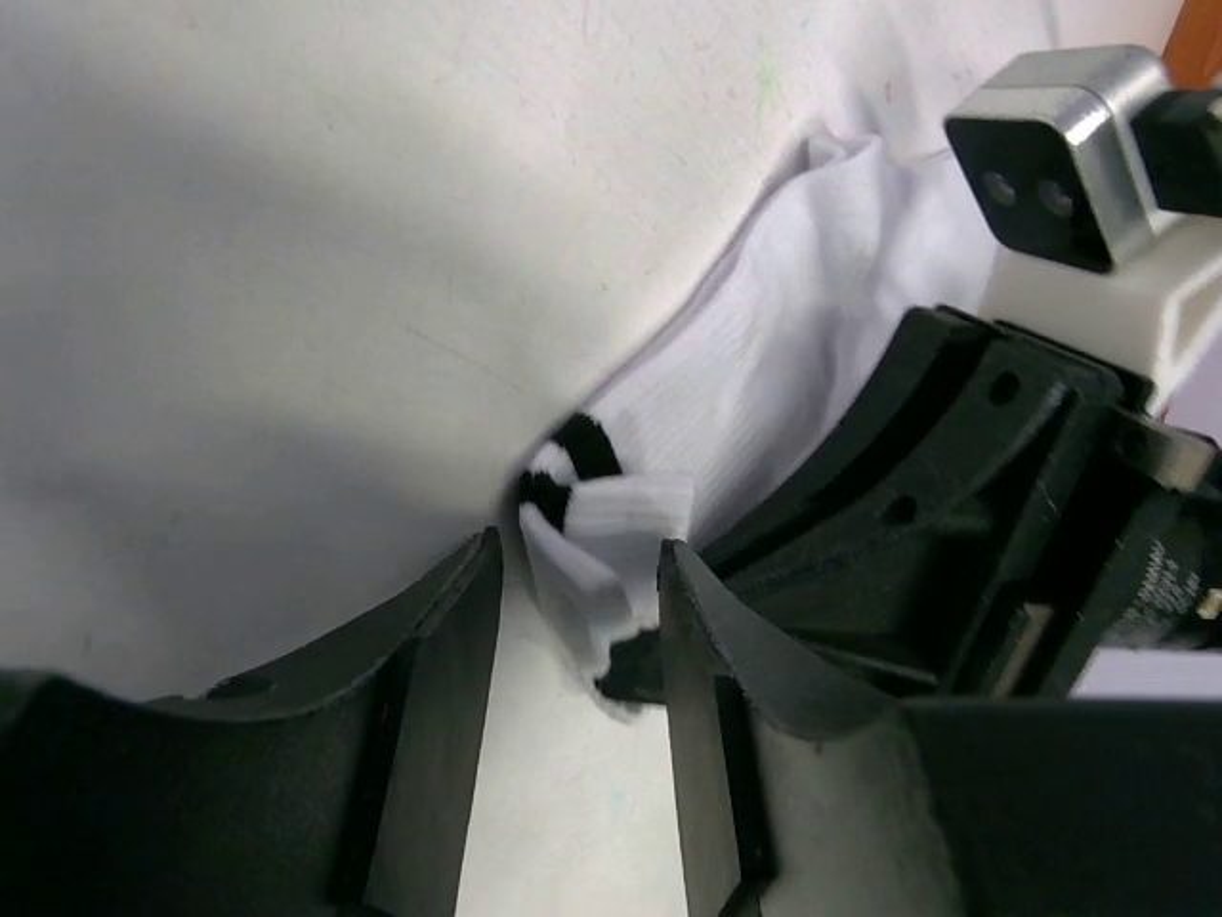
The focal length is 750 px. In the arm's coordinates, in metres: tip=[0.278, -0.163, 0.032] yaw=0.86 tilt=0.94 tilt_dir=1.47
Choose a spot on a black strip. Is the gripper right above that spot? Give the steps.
Black strip: at (537, 488)
Going straight down, the gripper lands at: (560, 543)
Error right in the image ≈ 0.003 m
Error up in the image ≈ 0.008 m
Image right, in the arm's axes = (cos(yaw), sin(yaw)) = (cos(0.86), sin(0.86)) = (0.652, 0.758)
Image up, in the arm's axes = (-sin(yaw), cos(yaw)) = (-0.758, 0.652)
Move = error right × image right + error up × image up = 0.003 × (0.652, 0.758) + 0.008 × (-0.758, 0.652) = (-0.004, 0.007) m
Goal = tip + move = (0.278, -0.163) + (-0.004, 0.007) = (0.274, -0.156) m
Length of the move = √((-0.004)² + 0.007²) = 0.008 m
Lined up (within 0.02 m)? 0.008 < 0.02, so yes
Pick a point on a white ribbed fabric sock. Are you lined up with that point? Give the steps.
White ribbed fabric sock: at (732, 396)
Going straight down, the gripper lands at: (560, 543)
Error right in the image ≈ 0.073 m
Error up in the image ≈ 0.012 m
Image right, in the arm's axes = (cos(yaw), sin(yaw)) = (cos(0.86), sin(0.86)) = (0.652, 0.758)
Image up, in the arm's axes = (-sin(yaw), cos(yaw)) = (-0.758, 0.652)
Move = error right × image right + error up × image up = 0.073 × (0.652, 0.758) + 0.012 × (-0.758, 0.652) = (0.038, 0.063) m
Goal = tip + move = (0.278, -0.163) + (0.038, 0.063) = (0.316, -0.100) m
Length of the move = √(0.038² + 0.063²) = 0.074 m
Lined up (within 0.02 m)? 0.074 ≥ 0.02, so no
